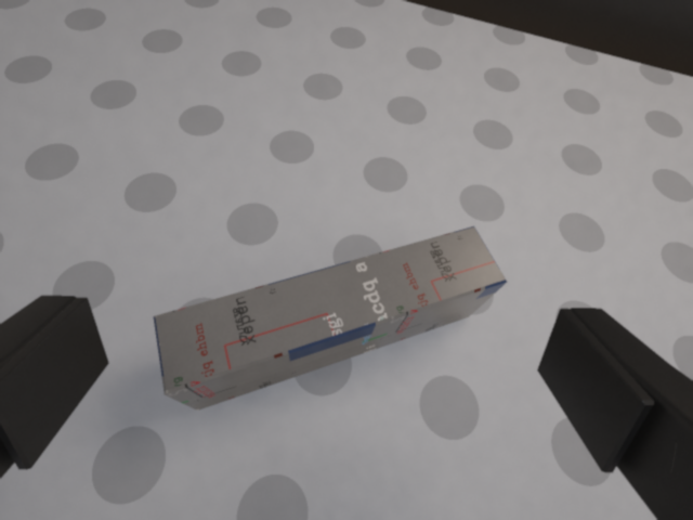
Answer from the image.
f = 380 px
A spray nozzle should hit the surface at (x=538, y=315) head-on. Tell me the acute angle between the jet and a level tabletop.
90 deg

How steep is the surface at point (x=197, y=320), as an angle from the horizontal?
0 deg

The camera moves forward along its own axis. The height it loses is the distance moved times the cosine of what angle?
28 deg

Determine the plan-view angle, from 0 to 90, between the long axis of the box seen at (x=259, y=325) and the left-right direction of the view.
20 deg

